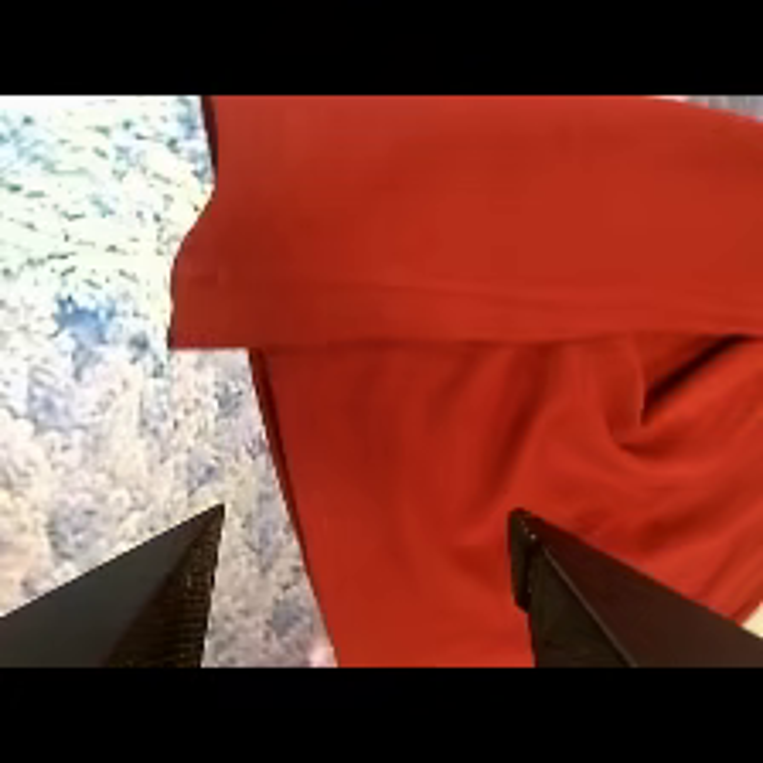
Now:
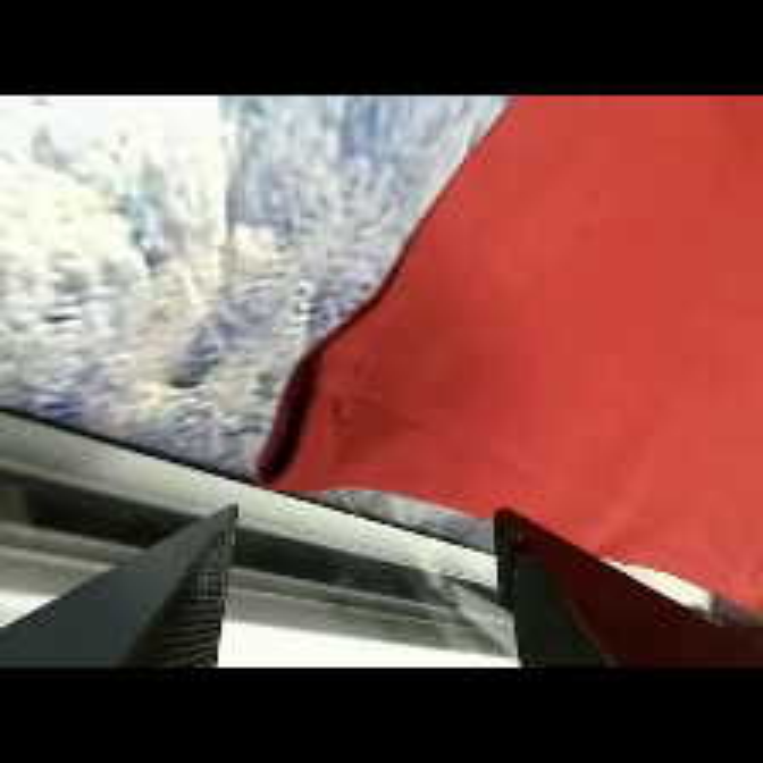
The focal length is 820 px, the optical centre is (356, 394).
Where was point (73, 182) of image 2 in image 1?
out of view
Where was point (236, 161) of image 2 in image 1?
out of view
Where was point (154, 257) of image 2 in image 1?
out of view
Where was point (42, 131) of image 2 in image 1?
out of view
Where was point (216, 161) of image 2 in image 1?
out of view
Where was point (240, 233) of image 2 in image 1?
out of view
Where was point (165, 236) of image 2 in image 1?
out of view
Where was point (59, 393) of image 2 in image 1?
out of view
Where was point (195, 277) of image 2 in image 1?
out of view
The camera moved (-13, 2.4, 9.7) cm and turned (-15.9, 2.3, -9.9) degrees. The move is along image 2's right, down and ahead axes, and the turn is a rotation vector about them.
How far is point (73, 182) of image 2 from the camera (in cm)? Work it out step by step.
Same point in image 1: out of view, so can't triangulate
Depth by eye ≈ 14.8 cm
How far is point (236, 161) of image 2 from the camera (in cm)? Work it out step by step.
Same point in image 1: out of view, so can't triangulate
Depth by eye ≈ 16.0 cm
